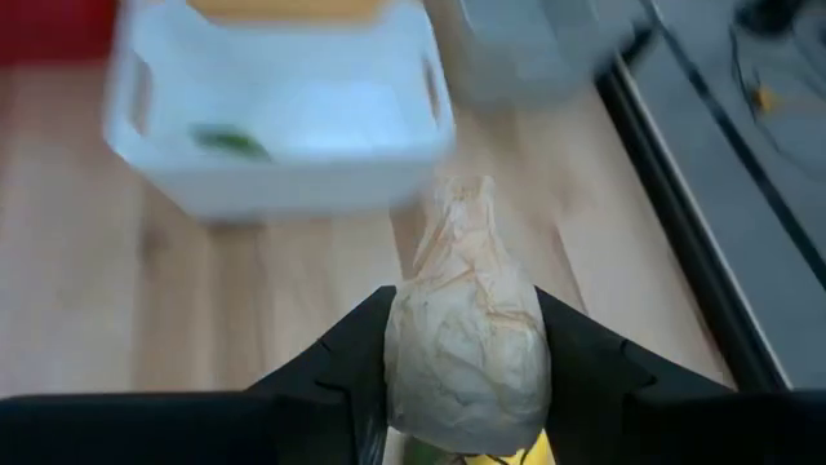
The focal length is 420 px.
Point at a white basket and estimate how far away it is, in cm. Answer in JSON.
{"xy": [331, 89], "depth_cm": 36.1}
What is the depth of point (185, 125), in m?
0.325
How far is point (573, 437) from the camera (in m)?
0.080
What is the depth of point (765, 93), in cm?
180.1
